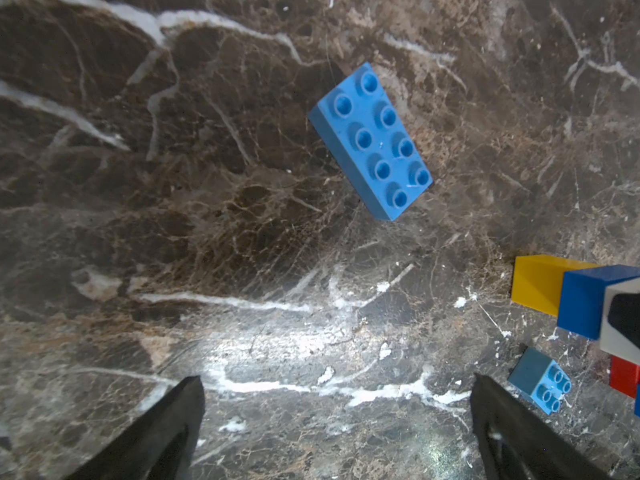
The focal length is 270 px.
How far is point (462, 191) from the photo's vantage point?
0.552 feet

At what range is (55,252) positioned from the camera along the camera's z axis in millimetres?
114

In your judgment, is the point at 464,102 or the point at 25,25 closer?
the point at 25,25

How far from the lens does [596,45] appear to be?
186 mm

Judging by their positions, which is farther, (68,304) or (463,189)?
(463,189)

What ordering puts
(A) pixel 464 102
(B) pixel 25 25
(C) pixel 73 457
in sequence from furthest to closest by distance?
1. (A) pixel 464 102
2. (C) pixel 73 457
3. (B) pixel 25 25

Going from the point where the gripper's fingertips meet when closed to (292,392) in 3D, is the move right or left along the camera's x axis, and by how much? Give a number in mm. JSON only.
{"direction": "left", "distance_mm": 21}

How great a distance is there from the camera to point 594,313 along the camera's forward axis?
0.445 feet

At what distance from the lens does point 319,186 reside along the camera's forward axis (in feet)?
0.464

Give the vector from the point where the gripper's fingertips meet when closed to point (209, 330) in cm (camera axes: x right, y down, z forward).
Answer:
(-6.0, -0.9, 4.0)

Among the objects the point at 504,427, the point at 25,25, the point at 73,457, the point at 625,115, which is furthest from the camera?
the point at 625,115

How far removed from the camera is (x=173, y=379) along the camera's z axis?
0.133 metres

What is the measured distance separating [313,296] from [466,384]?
0.458 ft

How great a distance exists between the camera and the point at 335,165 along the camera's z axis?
0.142 metres

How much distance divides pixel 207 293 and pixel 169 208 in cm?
4.0

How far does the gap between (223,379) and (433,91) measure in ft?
0.618

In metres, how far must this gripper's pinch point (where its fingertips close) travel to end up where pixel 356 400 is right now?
0.084

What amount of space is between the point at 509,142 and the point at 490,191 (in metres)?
0.034

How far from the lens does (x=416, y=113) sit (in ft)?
0.499

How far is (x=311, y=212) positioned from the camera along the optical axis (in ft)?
0.465

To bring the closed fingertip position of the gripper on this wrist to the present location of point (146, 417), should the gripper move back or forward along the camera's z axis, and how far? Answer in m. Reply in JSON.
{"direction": "back", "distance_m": 0.019}

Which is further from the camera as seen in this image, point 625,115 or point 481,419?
point 625,115

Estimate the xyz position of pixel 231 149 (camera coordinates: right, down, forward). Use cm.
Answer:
(-4.1, -3.9, 12.7)

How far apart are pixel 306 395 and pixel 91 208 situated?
0.134m

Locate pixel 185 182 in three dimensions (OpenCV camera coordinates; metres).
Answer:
(-0.060, -0.024, 0.123)

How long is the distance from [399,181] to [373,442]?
0.158 metres

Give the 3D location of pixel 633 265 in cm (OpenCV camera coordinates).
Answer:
(30.1, 2.2, 23.7)
